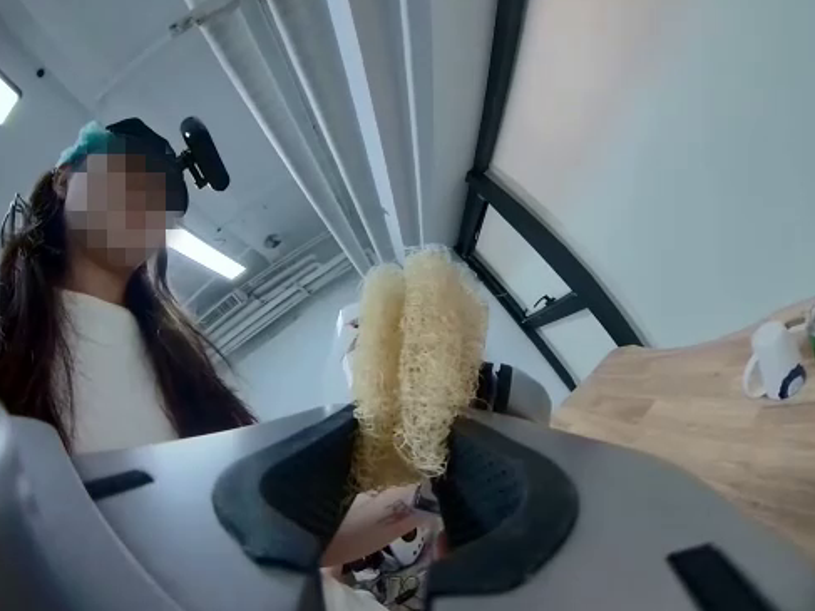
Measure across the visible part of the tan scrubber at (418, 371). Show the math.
True size ≈ 5.1 cm
Opposite edges: (353, 363), (476, 378)
Size in the image = √((476 - 353)² + (378 - 363)²) = 124 px
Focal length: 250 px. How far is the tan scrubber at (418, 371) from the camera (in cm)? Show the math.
Depth = focal length × true size / size in the image = 250 × 5.1 / 124 = 10.3 cm
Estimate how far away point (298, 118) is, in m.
0.809
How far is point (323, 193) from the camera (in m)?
1.140
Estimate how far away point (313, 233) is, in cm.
299.3
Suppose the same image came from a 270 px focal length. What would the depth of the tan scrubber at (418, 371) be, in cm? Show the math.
Depth = focal length × true size / size in the image = 270 × 5.1 / 124 = 11.1 cm
